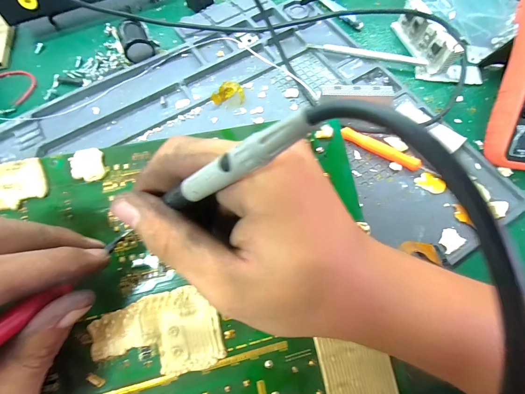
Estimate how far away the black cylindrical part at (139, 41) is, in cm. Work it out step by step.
Endpoints: (126, 20), (143, 60)
True size: about 5.1 cm
Size in pixels = sqrt((143 - 126)^2 + (60 - 20)^2) = 43 px
Focal length: about 260 px
Distance from the camera = focal length * true size / size in pixels = 260 * 5.1 / 43 = 30.8 cm
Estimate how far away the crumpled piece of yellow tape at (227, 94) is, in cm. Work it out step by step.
Endpoints: (210, 97), (245, 97)
True size: about 3.7 cm
Size in pixels = 245 - 210 = 35 px
Distance from the camera = focal length * true size / size in pixels = 260 * 3.7 / 35 = 27.5 cm
